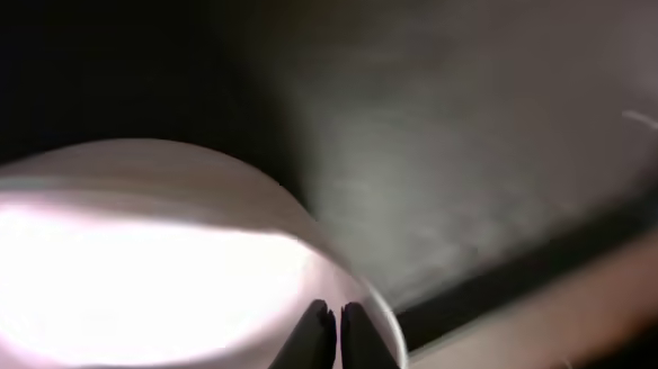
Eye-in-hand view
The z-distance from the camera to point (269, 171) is 103 millimeters.
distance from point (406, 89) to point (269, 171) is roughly 44 millimeters
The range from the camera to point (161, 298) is 122 millimeters.
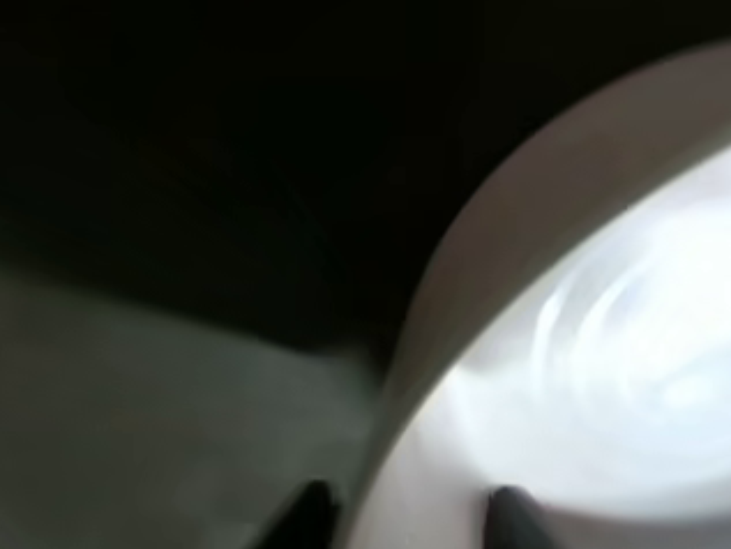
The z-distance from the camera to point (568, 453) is 121 millimeters.
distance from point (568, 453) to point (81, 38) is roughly 93 millimeters
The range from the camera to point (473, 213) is 107 millimeters.
